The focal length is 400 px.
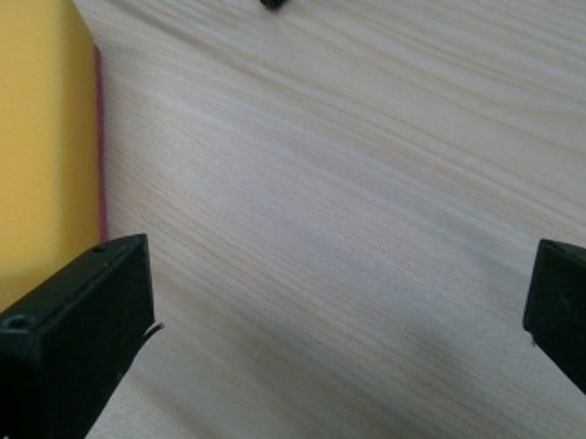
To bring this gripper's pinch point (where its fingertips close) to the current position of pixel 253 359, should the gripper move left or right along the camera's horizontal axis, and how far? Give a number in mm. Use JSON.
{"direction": "left", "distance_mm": 22}

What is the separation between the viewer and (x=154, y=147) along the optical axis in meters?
0.150

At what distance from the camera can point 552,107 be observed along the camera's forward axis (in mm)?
153

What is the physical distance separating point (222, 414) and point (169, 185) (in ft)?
0.256

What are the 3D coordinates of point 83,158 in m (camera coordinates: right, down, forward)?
(-0.068, -0.020, 0.129)

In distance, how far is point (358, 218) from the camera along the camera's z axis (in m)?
0.137

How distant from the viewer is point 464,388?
0.116m

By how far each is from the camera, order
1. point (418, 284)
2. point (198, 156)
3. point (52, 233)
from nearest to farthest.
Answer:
point (52, 233) → point (418, 284) → point (198, 156)

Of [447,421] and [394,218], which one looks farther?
[394,218]

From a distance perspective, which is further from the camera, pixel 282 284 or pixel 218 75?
pixel 218 75

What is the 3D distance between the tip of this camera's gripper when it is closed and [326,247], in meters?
0.021

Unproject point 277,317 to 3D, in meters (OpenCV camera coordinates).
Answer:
(-0.005, 0.031, 0.125)

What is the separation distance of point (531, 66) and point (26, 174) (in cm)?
18.6

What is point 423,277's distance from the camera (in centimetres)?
12.9

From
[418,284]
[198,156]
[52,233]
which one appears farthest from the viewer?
[198,156]

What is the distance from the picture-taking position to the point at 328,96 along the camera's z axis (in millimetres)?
157

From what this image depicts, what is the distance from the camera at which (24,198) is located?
108mm

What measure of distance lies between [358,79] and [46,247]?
124 mm

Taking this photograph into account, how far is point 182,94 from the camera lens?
0.159 meters

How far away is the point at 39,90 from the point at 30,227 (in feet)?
0.153

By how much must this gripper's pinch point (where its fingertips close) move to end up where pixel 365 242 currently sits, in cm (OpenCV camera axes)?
(1.4, 0.1, 2.1)

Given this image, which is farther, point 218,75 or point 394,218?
point 218,75

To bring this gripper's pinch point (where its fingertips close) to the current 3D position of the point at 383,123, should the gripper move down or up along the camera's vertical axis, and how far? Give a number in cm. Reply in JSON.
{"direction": "up", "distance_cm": 4.3}

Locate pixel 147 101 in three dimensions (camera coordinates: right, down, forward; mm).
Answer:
(-58, -47, 158)

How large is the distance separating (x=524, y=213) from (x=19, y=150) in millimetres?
161

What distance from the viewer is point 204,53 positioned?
6.57 inches

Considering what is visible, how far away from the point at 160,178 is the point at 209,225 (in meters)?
0.027
